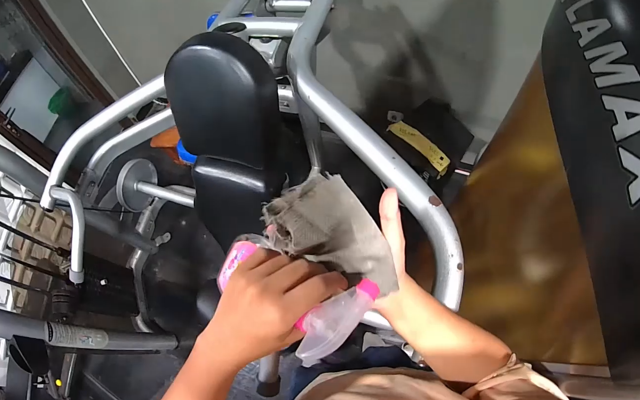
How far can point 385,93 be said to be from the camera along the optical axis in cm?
131.2

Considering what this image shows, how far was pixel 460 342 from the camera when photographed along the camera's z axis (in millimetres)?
310

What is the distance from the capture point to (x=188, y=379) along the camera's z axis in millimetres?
269

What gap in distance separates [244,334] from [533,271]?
0.40 m

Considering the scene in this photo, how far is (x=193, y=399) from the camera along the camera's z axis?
0.26 metres

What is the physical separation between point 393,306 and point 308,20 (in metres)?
0.60

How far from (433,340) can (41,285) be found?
5.210 ft

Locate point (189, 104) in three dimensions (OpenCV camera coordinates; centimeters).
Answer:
(-27.0, -19.8, 57.0)

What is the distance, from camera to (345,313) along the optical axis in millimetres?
242

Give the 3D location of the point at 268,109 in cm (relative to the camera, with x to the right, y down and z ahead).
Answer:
(-9.6, -16.9, 54.5)

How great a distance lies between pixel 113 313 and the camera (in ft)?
3.65

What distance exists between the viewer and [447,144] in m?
1.23

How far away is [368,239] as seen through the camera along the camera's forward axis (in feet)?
0.98

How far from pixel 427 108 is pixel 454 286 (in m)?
0.95

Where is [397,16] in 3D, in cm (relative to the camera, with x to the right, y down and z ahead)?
(29.2, -68.3, 96.0)

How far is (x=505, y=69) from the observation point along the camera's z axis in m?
0.91
